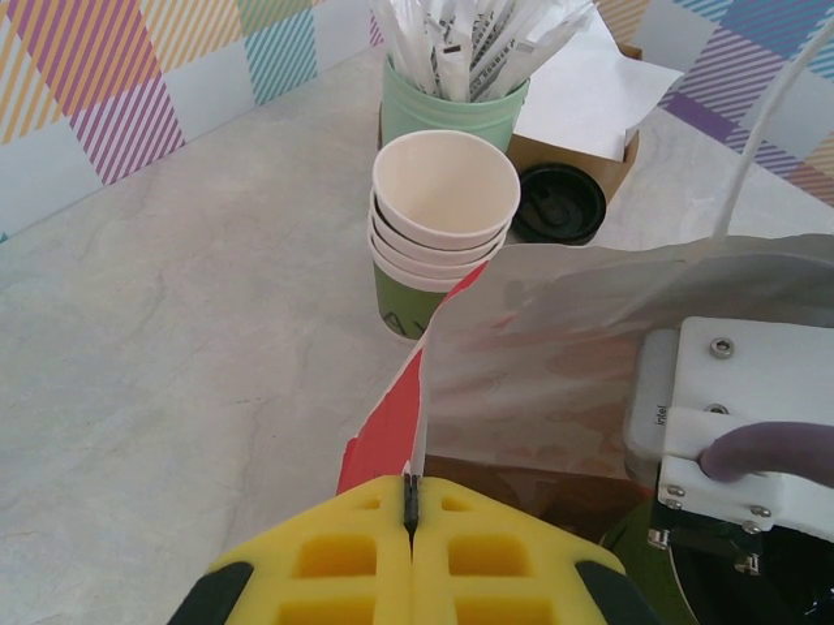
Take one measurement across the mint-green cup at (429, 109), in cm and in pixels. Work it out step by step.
Actual size ~ 10.0 cm
Endpoints: (382, 102), (515, 122)
Size in pixels = sqrt((515 - 382)**2 + (122 - 102)**2) = 134 px
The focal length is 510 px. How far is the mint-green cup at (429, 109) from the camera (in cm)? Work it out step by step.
Distance = focal length * actual size / size in pixels = 510 * 10.0 / 134 = 38.1 cm
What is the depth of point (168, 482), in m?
0.35
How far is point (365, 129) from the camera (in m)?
0.55
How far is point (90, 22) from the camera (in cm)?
37.7
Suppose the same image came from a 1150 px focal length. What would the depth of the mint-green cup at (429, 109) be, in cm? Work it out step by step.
Distance = focal length * actual size / size in pixels = 1150 * 10.0 / 134 = 85.8 cm
